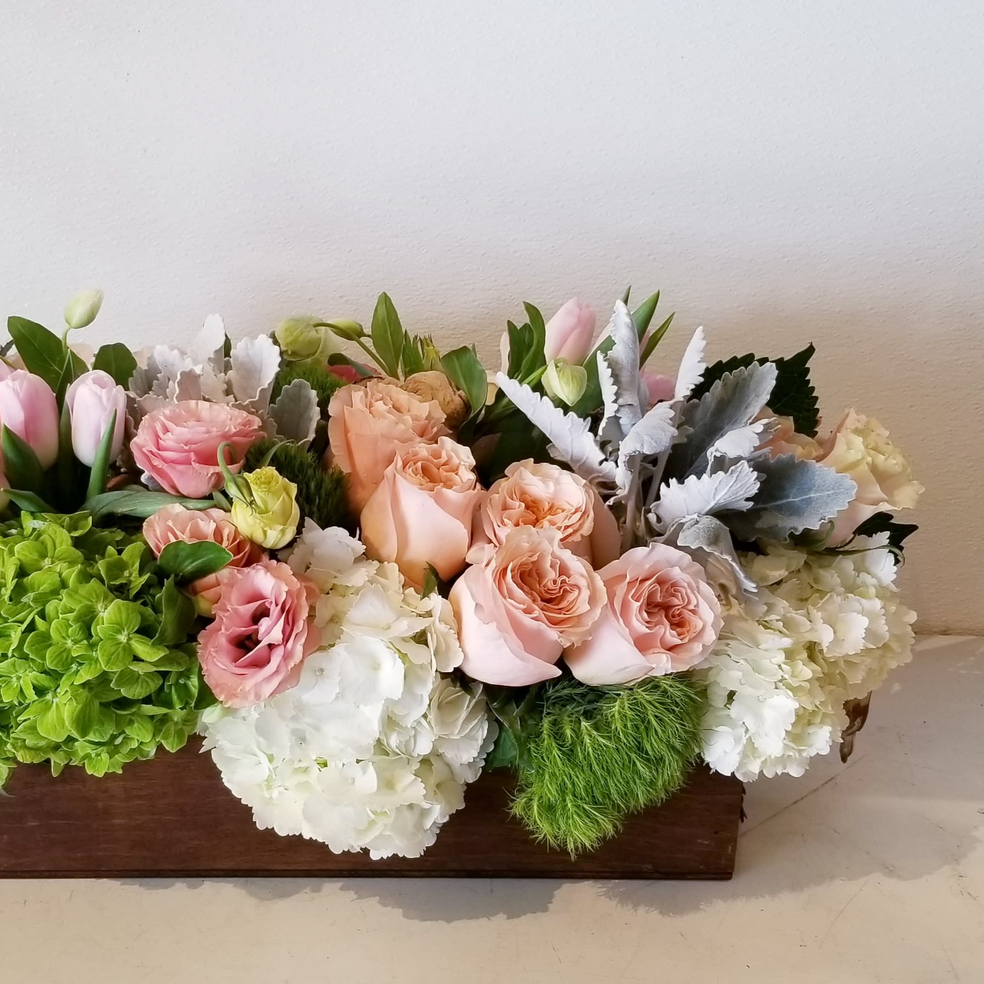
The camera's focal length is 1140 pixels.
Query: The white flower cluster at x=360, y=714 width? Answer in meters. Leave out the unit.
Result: 0.153
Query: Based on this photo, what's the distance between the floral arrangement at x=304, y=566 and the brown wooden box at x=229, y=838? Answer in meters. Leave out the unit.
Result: 0.179
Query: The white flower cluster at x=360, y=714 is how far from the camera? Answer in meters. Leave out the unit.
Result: 0.587
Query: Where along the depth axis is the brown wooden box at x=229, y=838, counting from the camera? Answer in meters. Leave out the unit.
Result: 0.667
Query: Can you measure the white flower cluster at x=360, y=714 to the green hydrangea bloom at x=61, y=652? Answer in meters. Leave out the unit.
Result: 0.154
